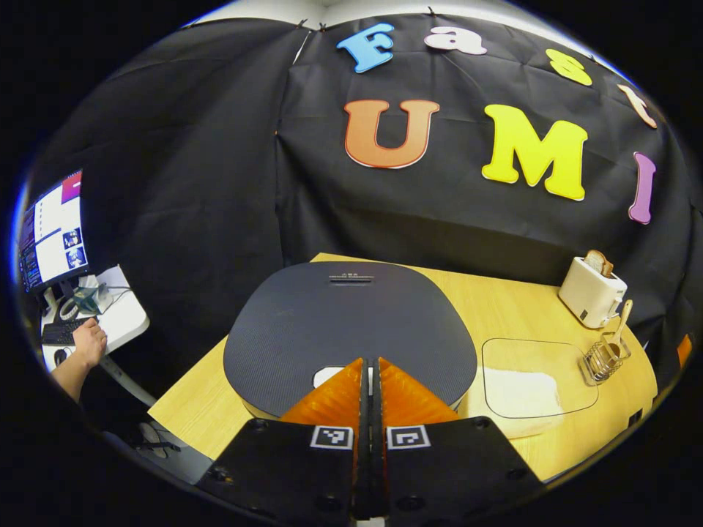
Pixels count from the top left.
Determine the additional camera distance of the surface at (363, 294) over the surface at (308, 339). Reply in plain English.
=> Roughly 5cm farther from the camera.
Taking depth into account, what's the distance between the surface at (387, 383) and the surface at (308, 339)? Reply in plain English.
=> They're about 7cm apart.
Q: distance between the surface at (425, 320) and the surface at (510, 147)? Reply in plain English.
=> Looks like 61cm.
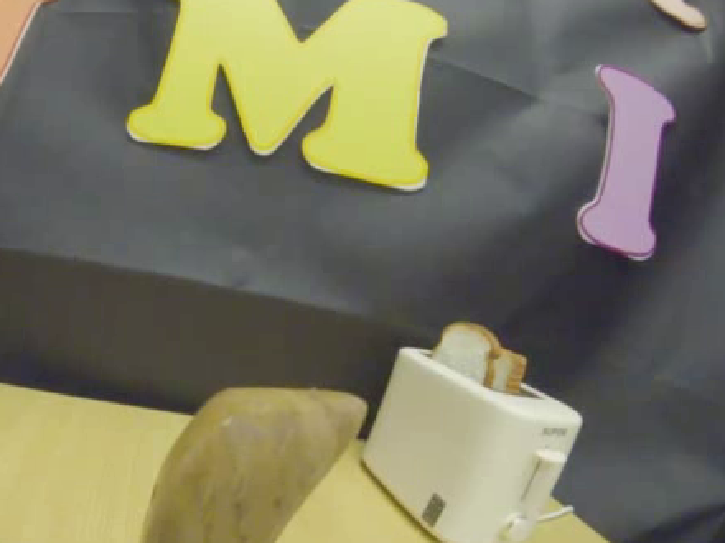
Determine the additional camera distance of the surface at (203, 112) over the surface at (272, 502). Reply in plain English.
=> Roughly 54cm farther from the camera.
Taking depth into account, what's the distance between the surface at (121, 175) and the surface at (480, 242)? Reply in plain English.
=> They're about 44cm apart.
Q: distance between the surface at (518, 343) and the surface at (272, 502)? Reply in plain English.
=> Looks like 66cm.
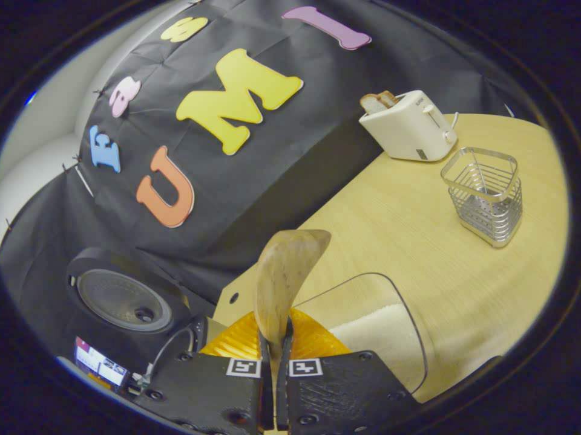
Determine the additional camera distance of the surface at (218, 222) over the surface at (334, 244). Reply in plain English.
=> Roughly 27cm farther from the camera.
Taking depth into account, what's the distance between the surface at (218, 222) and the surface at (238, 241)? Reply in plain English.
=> They're about 12cm apart.
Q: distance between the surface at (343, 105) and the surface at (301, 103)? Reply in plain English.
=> Looks like 13cm.
